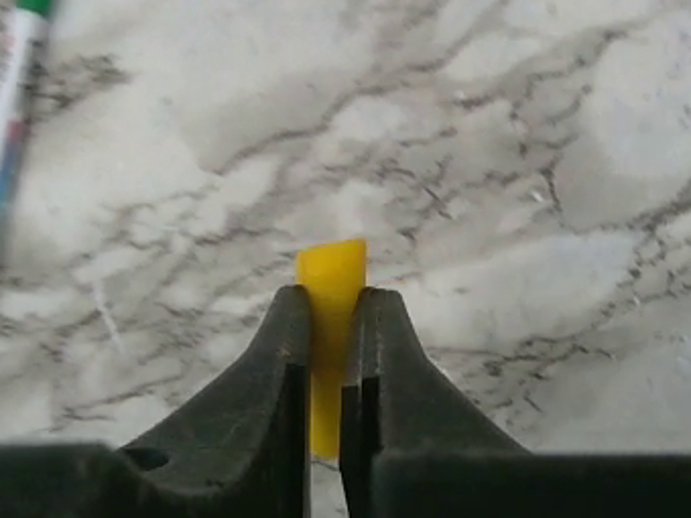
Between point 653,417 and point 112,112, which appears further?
point 112,112

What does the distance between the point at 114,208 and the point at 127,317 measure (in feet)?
0.11

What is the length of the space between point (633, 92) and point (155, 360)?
159 millimetres

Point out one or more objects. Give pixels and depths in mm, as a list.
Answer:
- yellow pen cap (330, 281): 142 mm

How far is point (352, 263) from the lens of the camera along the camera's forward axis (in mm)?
144

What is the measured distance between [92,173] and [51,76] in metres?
0.04

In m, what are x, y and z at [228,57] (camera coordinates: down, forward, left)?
(-0.062, 0.245, 0.036)

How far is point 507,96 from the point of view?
216 mm

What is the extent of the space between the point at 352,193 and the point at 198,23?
7.6 centimetres

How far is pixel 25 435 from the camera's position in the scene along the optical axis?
26.3 cm

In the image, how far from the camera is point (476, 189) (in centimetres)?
21.8

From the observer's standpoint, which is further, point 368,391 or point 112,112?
point 112,112

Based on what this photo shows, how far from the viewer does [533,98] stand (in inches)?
8.41

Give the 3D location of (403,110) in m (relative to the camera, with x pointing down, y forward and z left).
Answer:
(-0.042, 0.226, -0.016)

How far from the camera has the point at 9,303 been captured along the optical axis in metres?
0.27

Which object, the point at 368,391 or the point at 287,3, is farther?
the point at 287,3

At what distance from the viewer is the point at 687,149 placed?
0.656ft

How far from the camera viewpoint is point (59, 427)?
259mm
